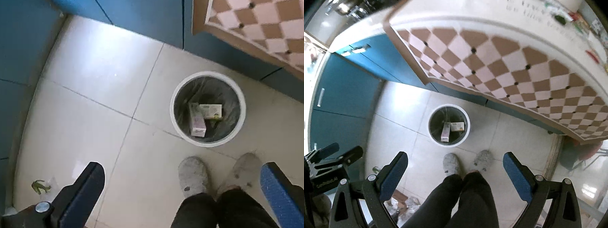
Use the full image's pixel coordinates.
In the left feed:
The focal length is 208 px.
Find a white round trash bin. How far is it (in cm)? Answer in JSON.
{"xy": [239, 113], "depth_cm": 67.1}
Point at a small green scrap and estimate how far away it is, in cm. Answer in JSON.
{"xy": [40, 186], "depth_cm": 89.5}
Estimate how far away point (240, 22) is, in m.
0.391
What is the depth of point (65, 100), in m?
0.927
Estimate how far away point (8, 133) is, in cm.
76.8
